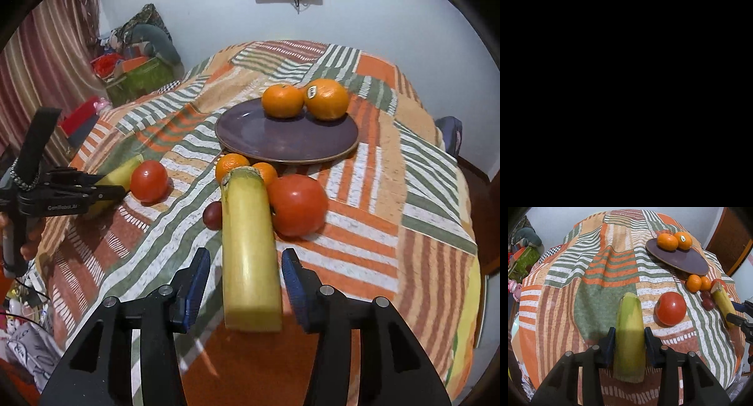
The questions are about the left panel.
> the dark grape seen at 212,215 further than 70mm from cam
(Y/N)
Y
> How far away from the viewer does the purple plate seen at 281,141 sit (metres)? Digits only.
0.228
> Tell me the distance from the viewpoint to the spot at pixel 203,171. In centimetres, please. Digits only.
22.0
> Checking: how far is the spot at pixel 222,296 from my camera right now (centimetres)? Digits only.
13.1
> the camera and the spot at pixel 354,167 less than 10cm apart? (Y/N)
N
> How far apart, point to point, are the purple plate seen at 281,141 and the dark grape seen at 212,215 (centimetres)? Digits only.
13.5
